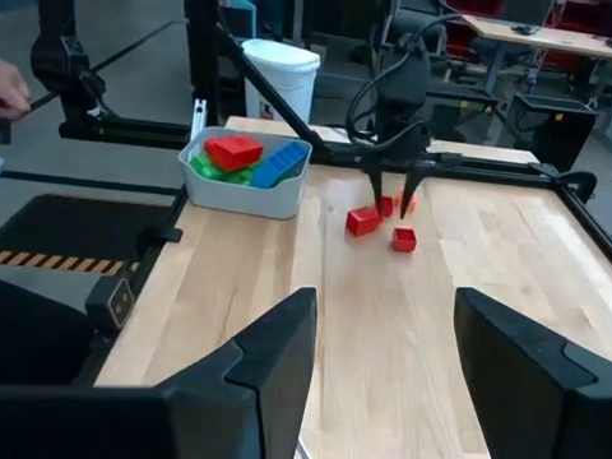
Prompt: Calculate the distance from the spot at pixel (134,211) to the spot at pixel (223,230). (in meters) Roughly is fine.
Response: 1.6

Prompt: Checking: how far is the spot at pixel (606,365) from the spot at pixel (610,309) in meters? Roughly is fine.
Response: 0.6

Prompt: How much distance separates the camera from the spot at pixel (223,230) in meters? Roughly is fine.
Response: 0.6

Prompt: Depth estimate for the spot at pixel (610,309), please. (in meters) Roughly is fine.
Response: 0.6

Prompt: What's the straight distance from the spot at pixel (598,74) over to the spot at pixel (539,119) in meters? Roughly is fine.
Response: 1.9

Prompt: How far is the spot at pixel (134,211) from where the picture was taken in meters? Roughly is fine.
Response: 2.0

